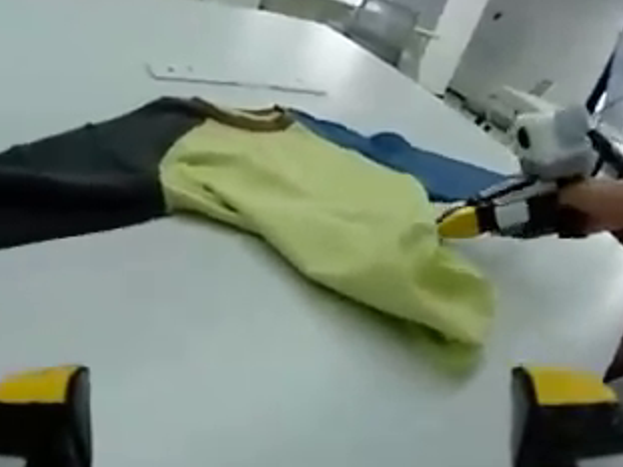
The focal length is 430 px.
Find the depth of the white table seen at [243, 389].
22.4 cm

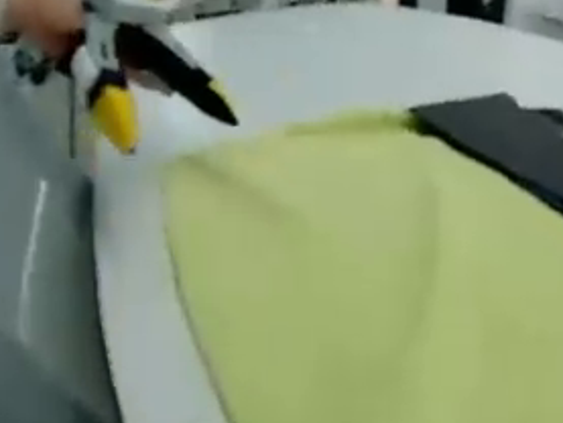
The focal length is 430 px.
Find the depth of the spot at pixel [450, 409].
14.2 cm

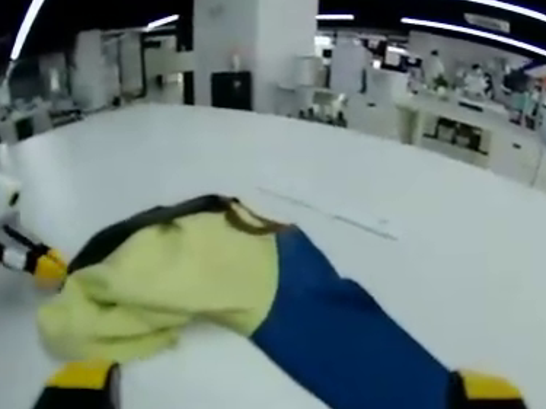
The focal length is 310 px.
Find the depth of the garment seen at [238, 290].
34.0 cm

